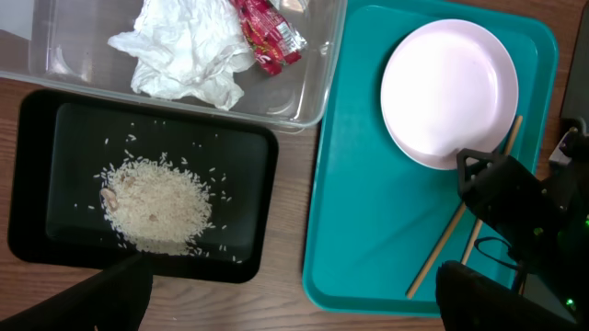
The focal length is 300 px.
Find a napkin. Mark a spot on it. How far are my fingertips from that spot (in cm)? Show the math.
Where the fingertips would meet: pixel (293, 272), depth ≈ 9.5 cm
Napkin: pixel (188, 51), depth ≈ 33.1 cm
Ahead = object depth − fingertip depth = 33.1 − 9.5 = 23.6 cm
Right of the fingertips ≈ -11.9 cm
Down from the fingertips ≈ -16.2 cm
Total distance = √(ahead² + right² + down²) = √(23.6² + (-11.9)² + (-16.2)²) = 31.0 cm
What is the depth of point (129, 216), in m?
0.365
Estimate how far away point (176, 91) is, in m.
0.334
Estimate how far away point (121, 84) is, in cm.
34.6
